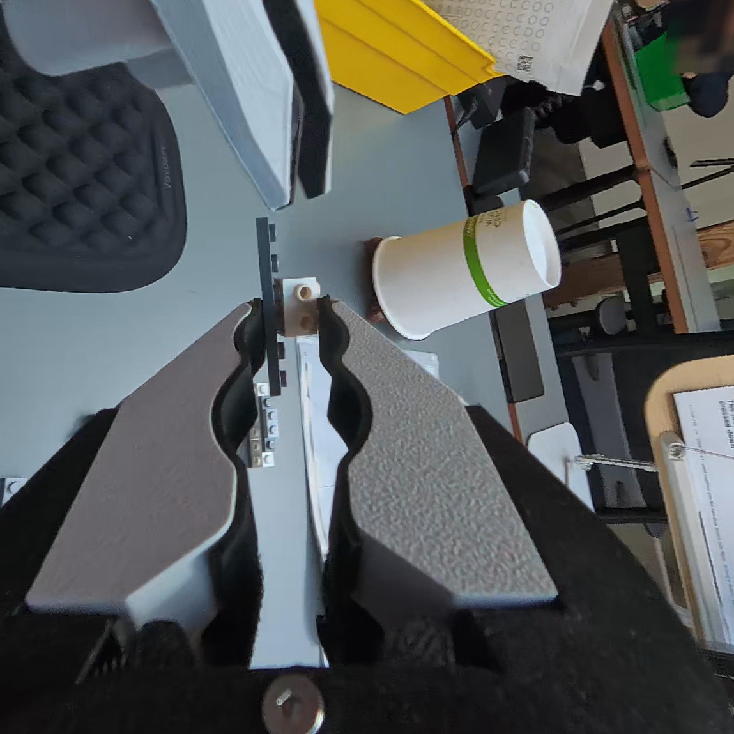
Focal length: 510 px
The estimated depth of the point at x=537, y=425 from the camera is 642 mm.
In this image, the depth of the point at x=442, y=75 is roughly 446 mm.
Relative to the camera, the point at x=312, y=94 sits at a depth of 135 mm.
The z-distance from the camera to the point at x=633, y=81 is 1737 mm.
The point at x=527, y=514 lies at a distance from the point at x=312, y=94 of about 116 mm.
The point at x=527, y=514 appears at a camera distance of 79 mm.
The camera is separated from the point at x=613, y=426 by 1404 mm.
